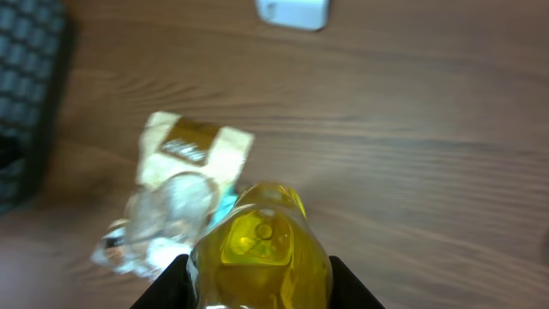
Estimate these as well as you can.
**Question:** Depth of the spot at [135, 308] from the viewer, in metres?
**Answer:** 0.060

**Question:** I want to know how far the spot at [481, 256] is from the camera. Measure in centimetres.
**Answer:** 35.2

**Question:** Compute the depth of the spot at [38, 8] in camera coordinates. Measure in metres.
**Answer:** 0.423

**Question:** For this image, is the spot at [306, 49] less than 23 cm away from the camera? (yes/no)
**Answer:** no

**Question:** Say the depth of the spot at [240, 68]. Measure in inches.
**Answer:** 17.4

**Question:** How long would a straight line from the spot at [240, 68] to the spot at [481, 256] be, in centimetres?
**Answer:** 38.1

